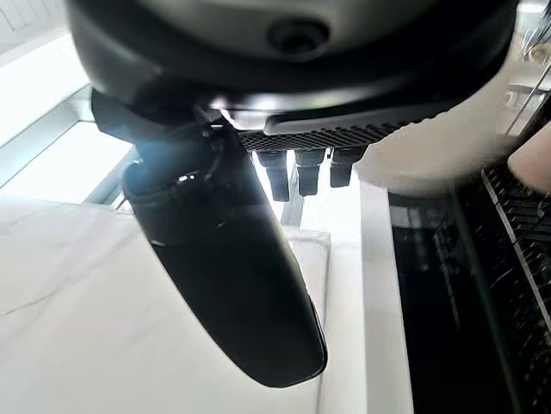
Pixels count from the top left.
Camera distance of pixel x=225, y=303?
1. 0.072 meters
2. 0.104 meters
1

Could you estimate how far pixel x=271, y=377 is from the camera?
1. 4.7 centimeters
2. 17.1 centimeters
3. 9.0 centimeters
3

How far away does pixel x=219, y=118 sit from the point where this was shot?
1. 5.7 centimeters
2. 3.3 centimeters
1

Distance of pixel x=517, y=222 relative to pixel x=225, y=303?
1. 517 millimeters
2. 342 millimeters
1

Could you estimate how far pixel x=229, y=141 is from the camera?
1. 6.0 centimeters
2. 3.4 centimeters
1

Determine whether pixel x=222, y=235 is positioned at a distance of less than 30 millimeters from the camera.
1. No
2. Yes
1

